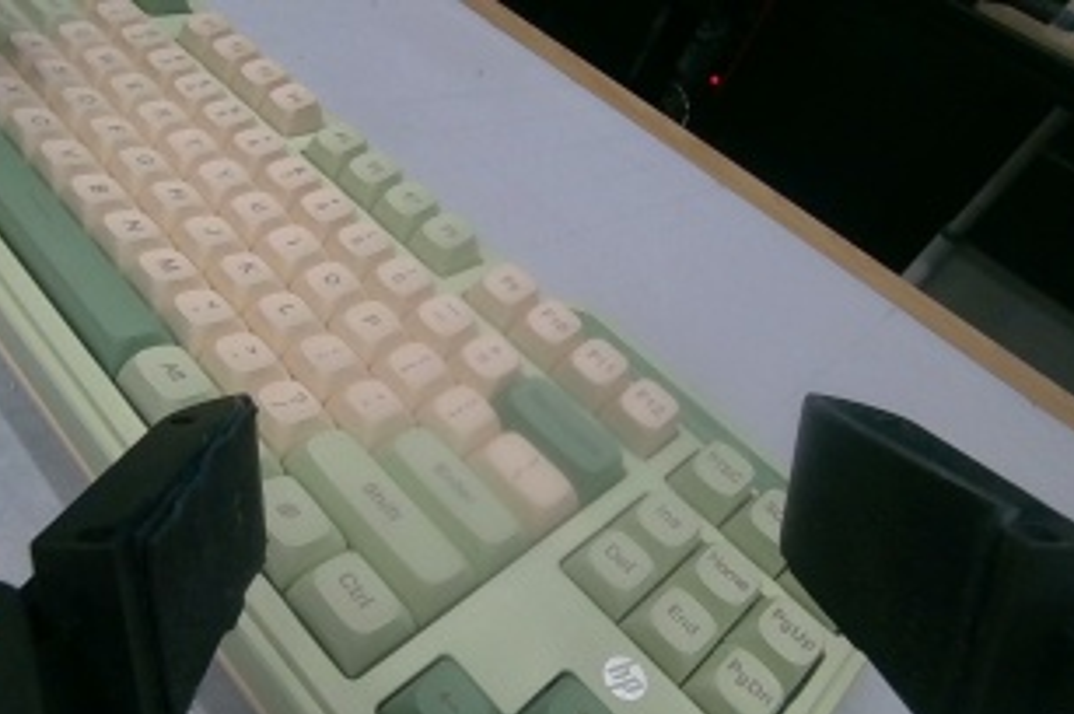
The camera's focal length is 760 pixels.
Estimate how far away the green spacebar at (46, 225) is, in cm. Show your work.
Real size ≈ 1.7 cm
Edges: (16, 250), (66, 211)
Apparent size = √((66 − 16)² + (250 − 211)²) = 63 px
Depth = focal length × real size / apparent size = 760 × 1.7 / 63 = 20.5 cm
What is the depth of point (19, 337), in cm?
18.8
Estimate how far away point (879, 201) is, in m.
1.566
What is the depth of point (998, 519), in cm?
6.8
